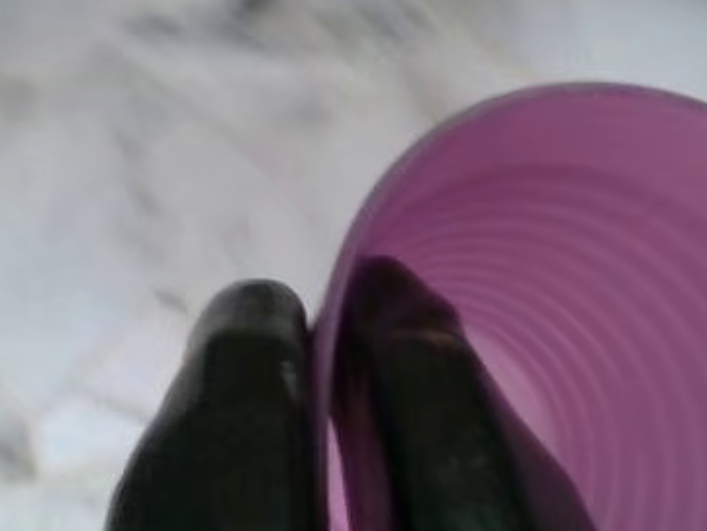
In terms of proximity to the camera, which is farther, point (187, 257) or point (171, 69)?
point (171, 69)

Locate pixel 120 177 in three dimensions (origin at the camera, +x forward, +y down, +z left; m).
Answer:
(0.935, -0.106, 0.281)

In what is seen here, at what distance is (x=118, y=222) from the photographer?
913 millimetres

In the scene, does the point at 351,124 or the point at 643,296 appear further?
the point at 351,124

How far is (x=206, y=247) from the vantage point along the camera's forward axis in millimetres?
881

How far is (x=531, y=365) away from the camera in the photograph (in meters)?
0.151

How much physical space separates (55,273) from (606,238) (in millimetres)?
871

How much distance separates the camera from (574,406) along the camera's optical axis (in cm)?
14.8

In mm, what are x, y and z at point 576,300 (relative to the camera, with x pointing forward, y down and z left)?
(139, 6, -37)

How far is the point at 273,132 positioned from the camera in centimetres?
91.7

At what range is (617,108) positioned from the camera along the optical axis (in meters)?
0.104

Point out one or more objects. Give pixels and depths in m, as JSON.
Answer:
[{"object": "purple cup", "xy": [639, 392], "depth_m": 0.138}]

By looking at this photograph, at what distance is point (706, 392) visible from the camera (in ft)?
0.427

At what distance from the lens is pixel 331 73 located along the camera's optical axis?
932 millimetres

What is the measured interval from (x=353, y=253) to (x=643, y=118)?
4.4 centimetres

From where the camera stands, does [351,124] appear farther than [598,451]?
Yes

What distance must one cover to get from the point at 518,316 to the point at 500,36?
82.0cm

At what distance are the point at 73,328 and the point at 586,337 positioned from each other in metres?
0.821
